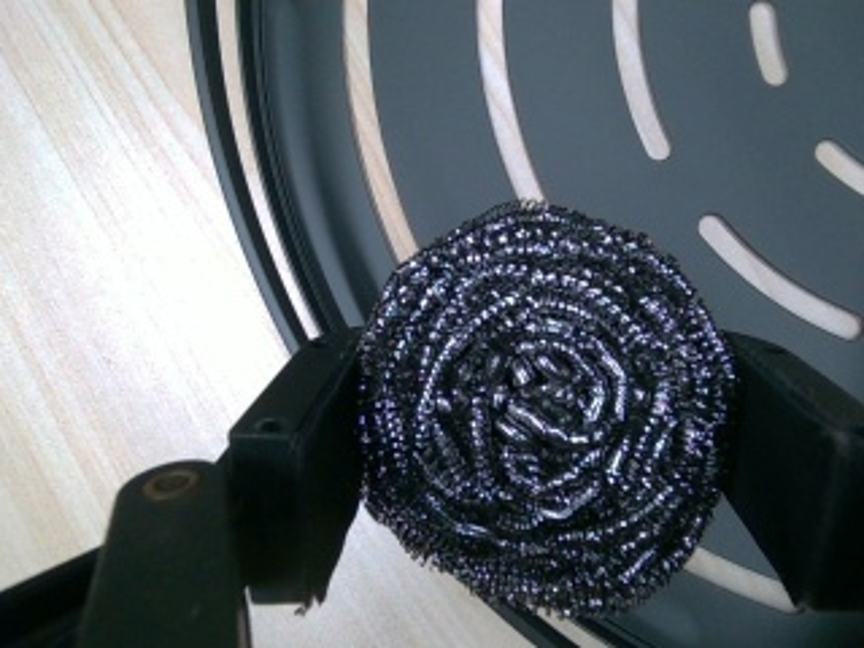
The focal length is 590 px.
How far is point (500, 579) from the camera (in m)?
0.081
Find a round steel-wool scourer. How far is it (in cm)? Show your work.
Location: (549, 363)
Edge pixels: (513, 604), (569, 211)
Size in the image = sqrt((569 - 513)^2 + (604 - 211)^2) = 397 px
Real size: about 5.5 cm
Distance = focal length * real size / size in the image = 590 * 5.5 / 397 = 8.2 cm
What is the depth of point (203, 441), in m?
0.176
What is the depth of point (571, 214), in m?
0.082
